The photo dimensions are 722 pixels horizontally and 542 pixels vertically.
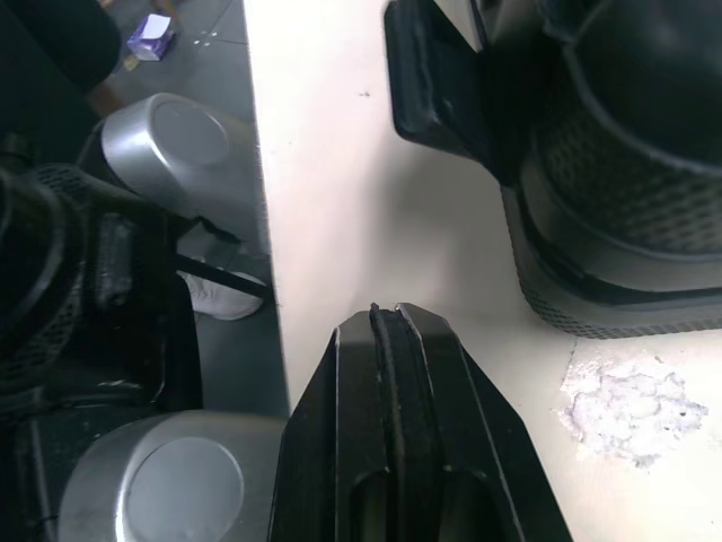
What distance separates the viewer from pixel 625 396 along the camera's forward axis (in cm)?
8.7

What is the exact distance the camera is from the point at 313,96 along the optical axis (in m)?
0.13

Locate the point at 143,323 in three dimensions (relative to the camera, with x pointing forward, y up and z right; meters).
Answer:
(0.234, -0.027, -0.116)

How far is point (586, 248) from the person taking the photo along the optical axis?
6.1 centimetres

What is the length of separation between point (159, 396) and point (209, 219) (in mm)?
133

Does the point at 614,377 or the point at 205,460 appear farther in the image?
the point at 205,460

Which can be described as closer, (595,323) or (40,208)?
(595,323)

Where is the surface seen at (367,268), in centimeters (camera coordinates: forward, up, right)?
(11.1, 0.1, 0.1)

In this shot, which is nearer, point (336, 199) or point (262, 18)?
point (336, 199)

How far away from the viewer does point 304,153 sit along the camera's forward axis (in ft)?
0.42

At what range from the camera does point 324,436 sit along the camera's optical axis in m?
0.06

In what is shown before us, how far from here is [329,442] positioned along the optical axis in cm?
5.9

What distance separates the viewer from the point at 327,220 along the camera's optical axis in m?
0.12

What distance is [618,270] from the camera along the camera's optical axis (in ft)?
0.20

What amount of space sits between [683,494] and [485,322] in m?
0.05

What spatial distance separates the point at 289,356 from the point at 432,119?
68 millimetres

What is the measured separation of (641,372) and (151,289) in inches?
9.05
